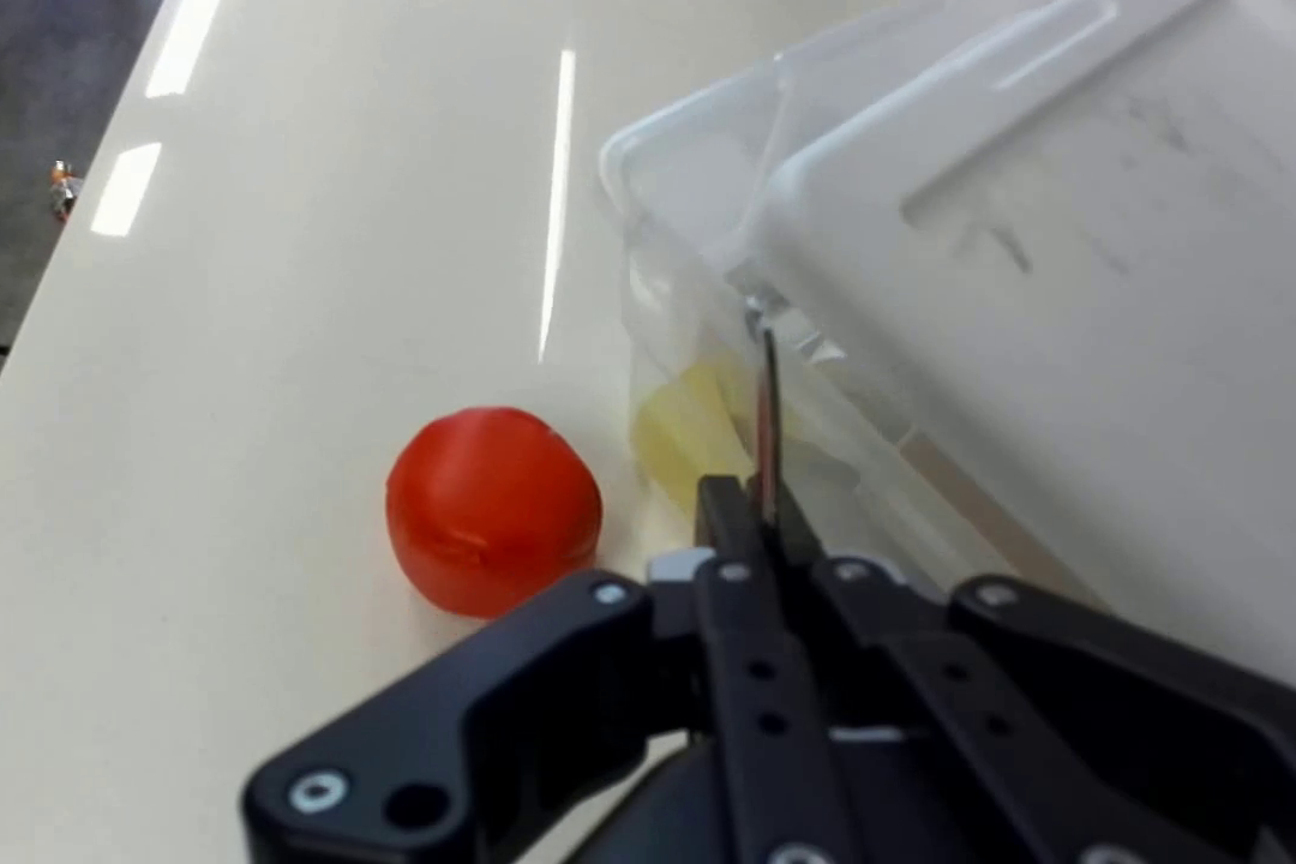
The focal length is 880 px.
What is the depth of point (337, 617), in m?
0.245
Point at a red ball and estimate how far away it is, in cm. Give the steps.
Location: (493, 509)
Edges: (397, 557), (579, 455)
Size in pixels = √((579 − 397)² + (557 − 455)²) = 209 px
Actual size ≈ 5.4 cm
Distance from the camera = focal length × actual size / size in pixels = 880 × 5.4 / 209 = 22.7 cm
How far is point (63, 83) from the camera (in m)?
1.482
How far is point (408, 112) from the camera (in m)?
0.346
